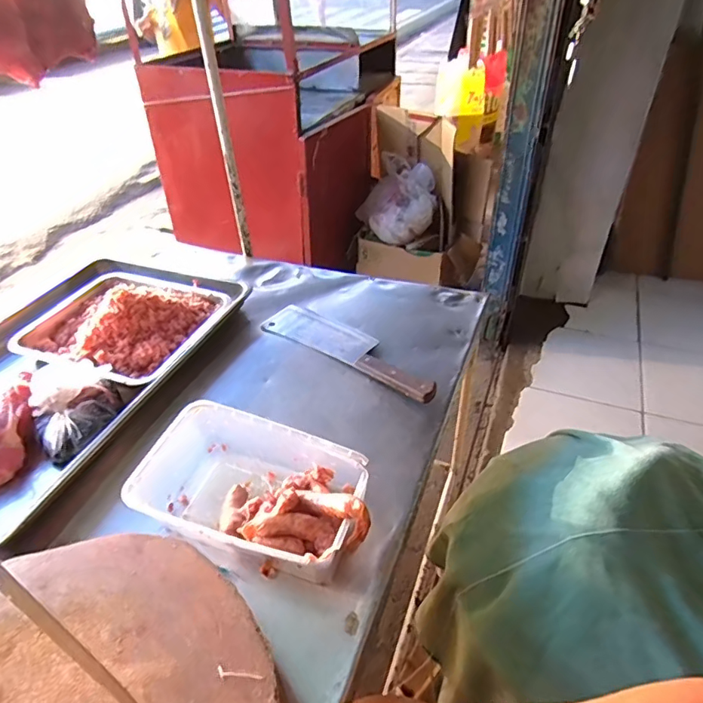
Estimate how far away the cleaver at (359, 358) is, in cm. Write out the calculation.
Edges: (275, 313), (436, 387)
Real size: about 29.8 cm
Size in the image = sqrt((436 - 275)^2 + (387 - 313)^2) = 177 px
Focal length: about 490 px
Depth = focal length * real size / size in the image = 490 * 29.8 / 177 = 82.5 cm
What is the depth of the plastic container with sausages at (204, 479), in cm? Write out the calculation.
Edges: (141, 460), (349, 534)
Real size: about 25.6 cm
Size in the image = sqrt((349 - 141)^2 + (534 - 460)^2) = 221 px
Depth = focal length * real size / size in the image = 490 * 25.6 / 221 = 56.8 cm
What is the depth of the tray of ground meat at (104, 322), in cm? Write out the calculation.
Edges: (9, 349), (225, 300)
Real size: about 38.9 cm
Size in the image = sqrt((225 - 9)^2 + (349 - 300)^2) = 221 px
Depth = focal length * real size / size in the image = 490 * 38.9 / 221 = 86.2 cm
